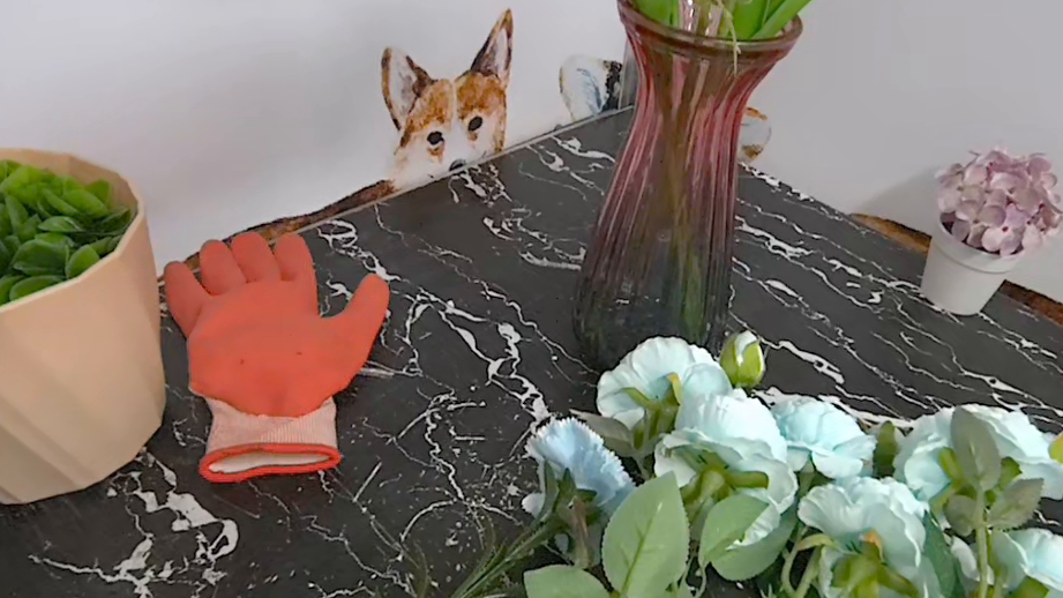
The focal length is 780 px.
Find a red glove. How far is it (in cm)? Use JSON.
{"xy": [275, 356], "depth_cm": 44.9}
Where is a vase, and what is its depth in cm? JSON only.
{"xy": [659, 249], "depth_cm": 44.7}
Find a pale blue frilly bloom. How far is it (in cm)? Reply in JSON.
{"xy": [1013, 427], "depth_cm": 37.9}
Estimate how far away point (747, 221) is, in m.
0.680
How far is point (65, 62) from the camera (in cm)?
44.4
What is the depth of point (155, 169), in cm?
51.1
